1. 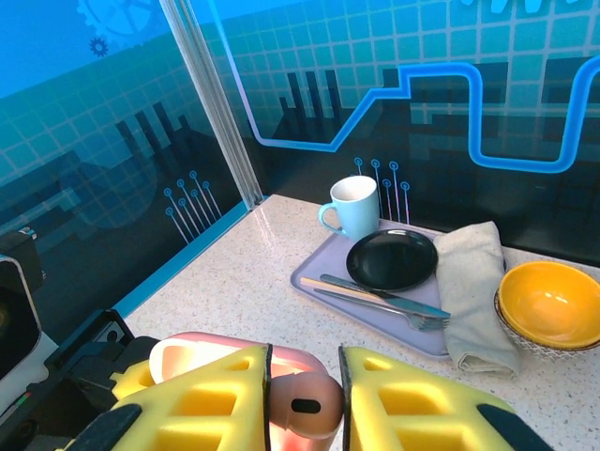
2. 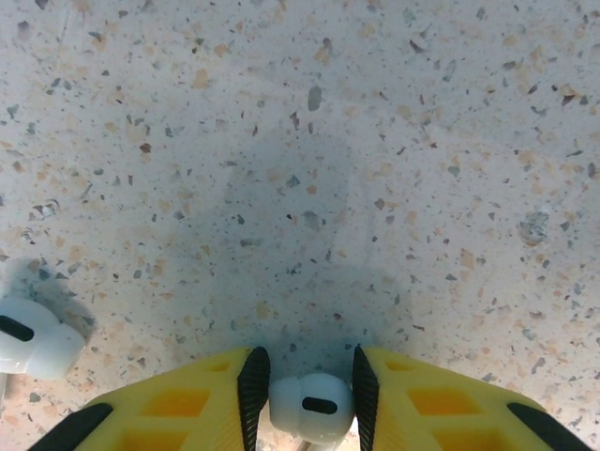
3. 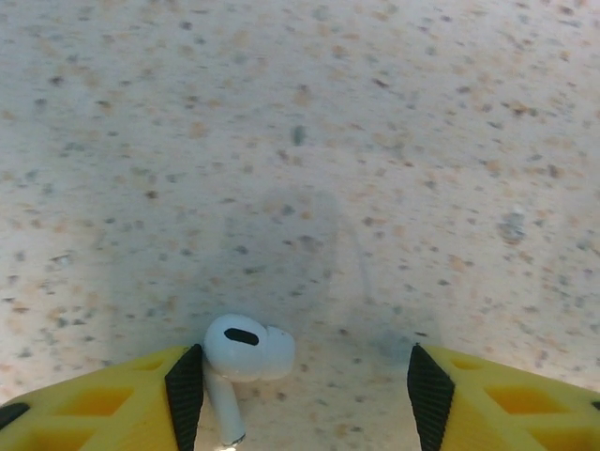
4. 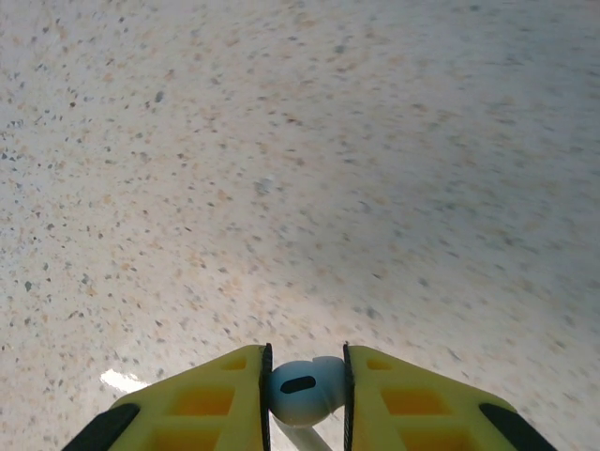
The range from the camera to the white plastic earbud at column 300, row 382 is 3.3 inches.
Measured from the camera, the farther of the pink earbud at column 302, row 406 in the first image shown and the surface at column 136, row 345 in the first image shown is the surface at column 136, row 345 in the first image shown.
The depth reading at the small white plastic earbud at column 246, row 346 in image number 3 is 3.5 inches.
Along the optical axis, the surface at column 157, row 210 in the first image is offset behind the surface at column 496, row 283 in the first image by 11.3 inches.
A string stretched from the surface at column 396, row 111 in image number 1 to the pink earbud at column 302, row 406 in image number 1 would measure 22.6 inches.
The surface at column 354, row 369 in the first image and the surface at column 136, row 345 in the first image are 4.2 inches apart.
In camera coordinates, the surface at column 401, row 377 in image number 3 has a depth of 3.9 inches.
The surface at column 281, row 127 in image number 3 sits 3.8 inches from the camera.
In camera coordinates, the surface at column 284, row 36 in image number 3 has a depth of 3.8 inches.
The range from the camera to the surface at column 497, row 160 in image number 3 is 4.0 inches.
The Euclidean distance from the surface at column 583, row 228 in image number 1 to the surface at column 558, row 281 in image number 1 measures 4.9 inches.
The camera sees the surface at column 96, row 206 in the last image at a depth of 6.6 inches.
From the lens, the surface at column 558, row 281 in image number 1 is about 17.6 inches away.
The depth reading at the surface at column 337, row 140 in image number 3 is 3.9 inches.
